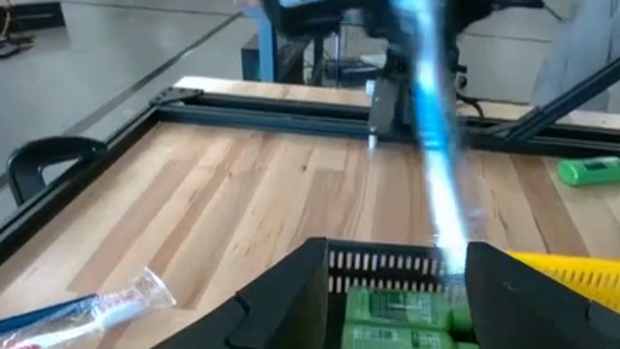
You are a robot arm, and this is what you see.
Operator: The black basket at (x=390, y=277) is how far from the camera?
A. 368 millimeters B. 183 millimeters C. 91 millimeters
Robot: A.
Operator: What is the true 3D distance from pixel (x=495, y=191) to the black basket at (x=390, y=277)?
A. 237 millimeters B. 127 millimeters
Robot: A.
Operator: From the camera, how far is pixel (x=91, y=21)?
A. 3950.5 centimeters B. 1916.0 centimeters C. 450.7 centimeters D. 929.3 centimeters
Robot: C.
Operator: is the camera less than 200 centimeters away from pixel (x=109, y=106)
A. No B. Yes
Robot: A.
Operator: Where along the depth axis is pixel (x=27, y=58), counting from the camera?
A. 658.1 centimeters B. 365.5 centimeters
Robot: B.
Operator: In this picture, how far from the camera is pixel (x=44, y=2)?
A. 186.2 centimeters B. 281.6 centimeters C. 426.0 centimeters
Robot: C.
